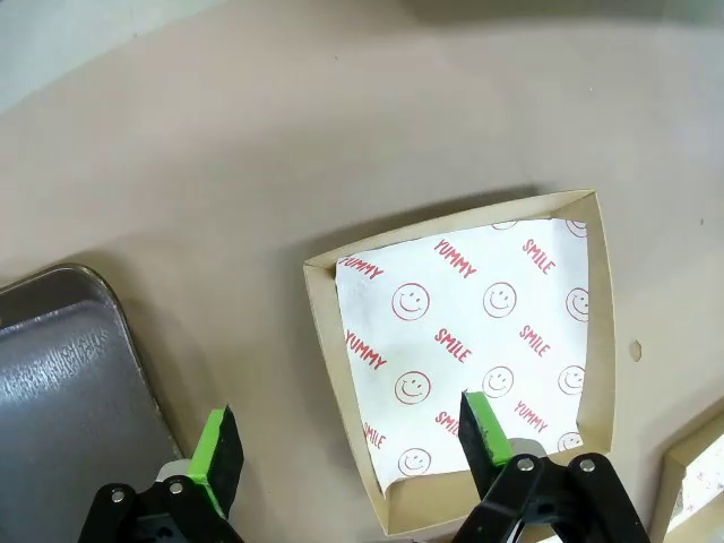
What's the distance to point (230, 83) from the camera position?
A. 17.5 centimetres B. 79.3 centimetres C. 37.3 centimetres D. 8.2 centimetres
A

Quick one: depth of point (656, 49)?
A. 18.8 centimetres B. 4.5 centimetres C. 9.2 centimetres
A

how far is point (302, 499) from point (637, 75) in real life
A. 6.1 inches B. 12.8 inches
B

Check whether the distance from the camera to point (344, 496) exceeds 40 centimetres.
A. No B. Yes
A

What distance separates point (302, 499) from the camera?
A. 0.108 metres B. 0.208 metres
B

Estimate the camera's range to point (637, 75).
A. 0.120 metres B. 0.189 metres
B

